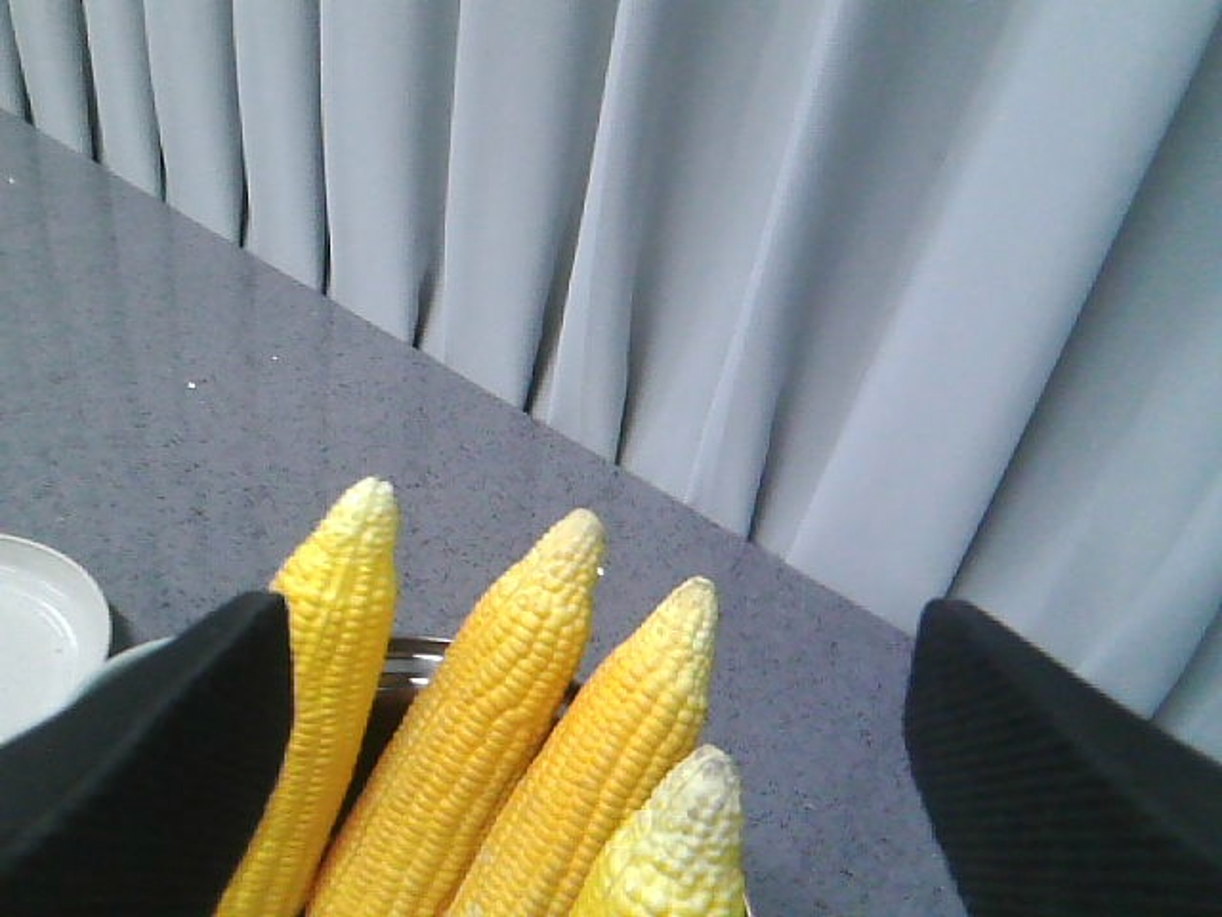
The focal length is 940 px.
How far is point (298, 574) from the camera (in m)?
0.30
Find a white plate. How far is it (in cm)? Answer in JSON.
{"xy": [52, 606], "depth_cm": 50.8}
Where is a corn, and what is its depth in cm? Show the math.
Pixel: (472, 730)
Endpoints: (419, 695), (529, 760)
Span in pixels = √((529 − 419)² + (760 − 695)²) = 128 px
True span ≈ 4.5 cm
Depth = focal length × true span / span in pixels = 940 × 4.5 / 128 = 33.0 cm
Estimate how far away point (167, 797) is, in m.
0.09
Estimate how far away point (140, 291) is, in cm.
83.2
